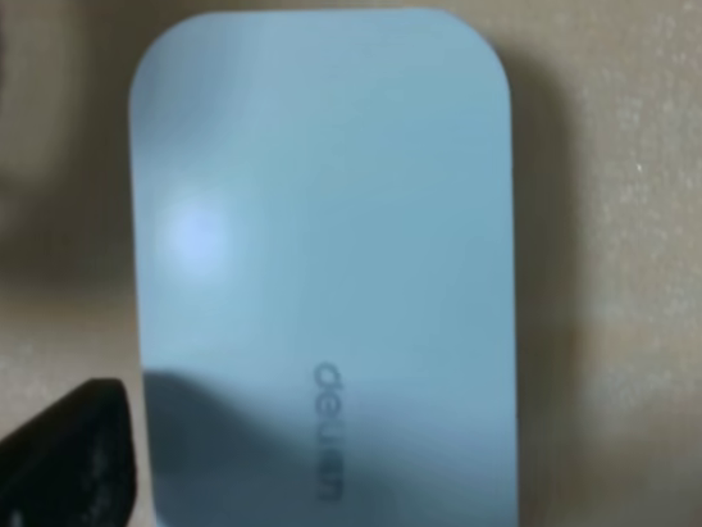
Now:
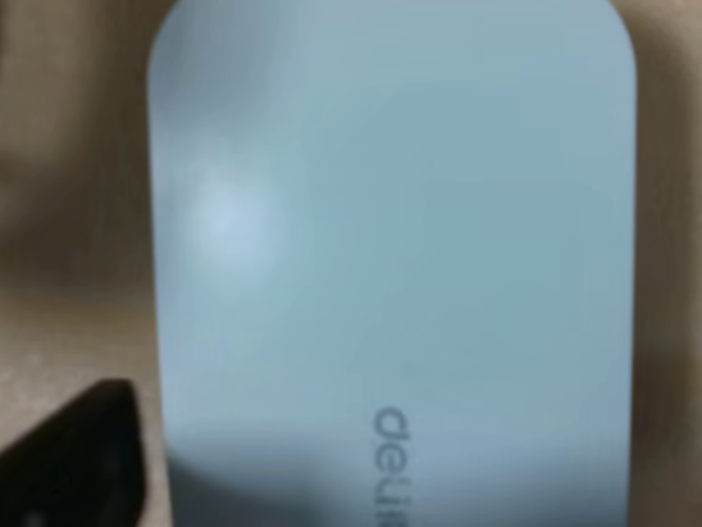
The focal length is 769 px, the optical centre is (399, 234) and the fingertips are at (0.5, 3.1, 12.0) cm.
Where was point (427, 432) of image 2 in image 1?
[356, 384]
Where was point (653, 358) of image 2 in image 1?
[548, 329]
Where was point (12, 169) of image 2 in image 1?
[9, 185]
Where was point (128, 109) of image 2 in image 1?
[110, 133]
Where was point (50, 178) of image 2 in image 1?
[42, 192]
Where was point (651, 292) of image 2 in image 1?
[543, 277]
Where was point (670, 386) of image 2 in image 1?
[560, 353]
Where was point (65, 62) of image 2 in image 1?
[56, 94]
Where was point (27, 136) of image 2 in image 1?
[22, 157]
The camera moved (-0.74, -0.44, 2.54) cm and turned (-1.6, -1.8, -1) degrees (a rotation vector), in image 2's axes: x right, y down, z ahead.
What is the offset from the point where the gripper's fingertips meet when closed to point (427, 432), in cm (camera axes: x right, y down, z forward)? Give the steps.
In image 1: (356, 384)
Lens distortion: small
Corrected for the turn = (356, 384) rotated by (1.6, 1.8, 1) degrees = (378, 361)
Parallax in y = 361 - 432 = -71 px
Pixels from centre = 361 - 234 = 127 px
Depth = (focal length · move down - pixels from centre · move ahead) / parallax = (769 · (-0.44) - 127 · 2.54) / (-71) = (-338.36 - 322.58) / (-71) = -660.94 / (-71) = 9.3 cm
Right of the camera = (x - centre x) · depth / focal length = (427 - 399) · 9.3 / 769 = 0.3 cm
Down from the camera = (y - centre y) · depth / focal length = (432 - 234) · 9.3 / 769 = 2.4 cm
Offset = (right, down, depth) - fingertips = (0.3, 2.4, 9.3) - (0.5, 3.1, 12.0) = (-0.2, -0.7, -2.7) cm
Between the fingers? maybe
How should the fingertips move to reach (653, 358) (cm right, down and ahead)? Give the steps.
In image 1: (548, 329)
Lens distortion: small
Corrected for the turn = (548, 329) rotated by (1.6, 1.8, 1) degrees = (571, 311)
Parallax in x = 571 - 653 = -82 px
Pixels from centre = 571 - 399 = 172 px
Depth = (focal length · move right - pixels from centre · move ahead) / parallax = (769 · (-0.74) - 172 · 2.54) / (-82) = (-569.06 - 436.88) / (-82) = -1005.94 / (-82) = 12.3 cm
Right of the camera = (x - centre x) · depth / focal length = (653 - 399) · 12.3 / 769 = 4.1 cm
Down from the camera = (y - centre y) · depth / focal length = (358 - 234) · 12.3 / 769 = 2.0 cm
Offset = (right, down, depth) - fingertips = (4.1, 2.0, 12.3) - (0.5, 3.1, 12.0) = (3.6, -1.1, 0.3) cm
Between the fingers? maybe
